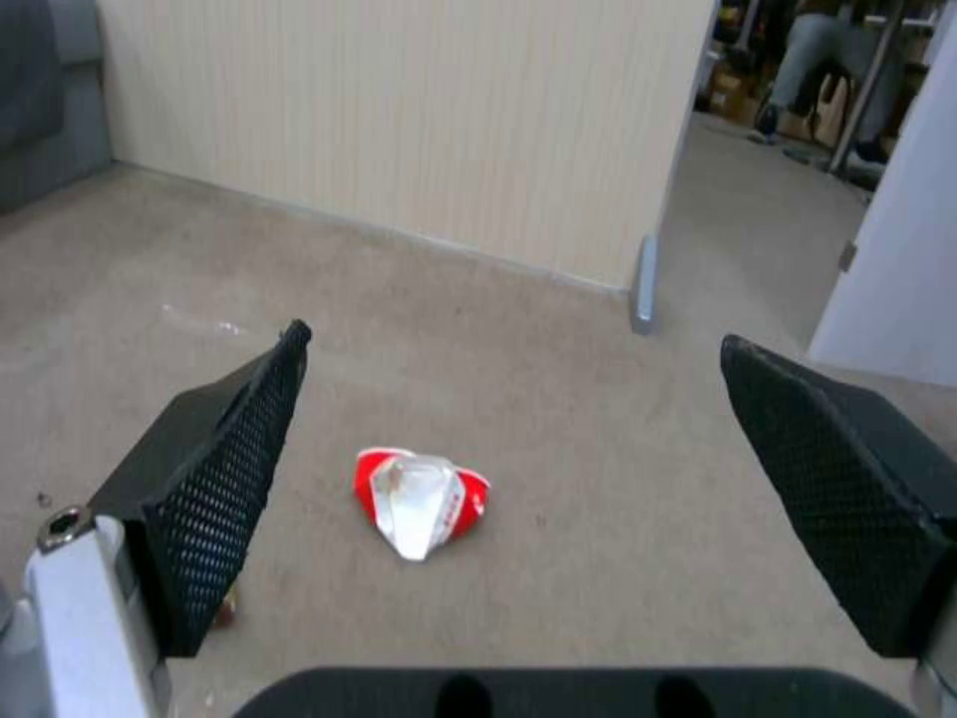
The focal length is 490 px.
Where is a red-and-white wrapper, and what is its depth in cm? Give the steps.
Position in the image: (424, 502)
Opposite edges: (356, 494), (476, 519)
Apparent span = √((476 − 356)² + (519 − 494)²) = 123 px
True span ≈ 14.0 cm
Depth = focal length × true span / apparent span = 490 × 14.0 / 123 = 55.8 cm
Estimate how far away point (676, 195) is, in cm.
182.7
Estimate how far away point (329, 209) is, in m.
1.135
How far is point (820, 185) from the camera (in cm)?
247.2
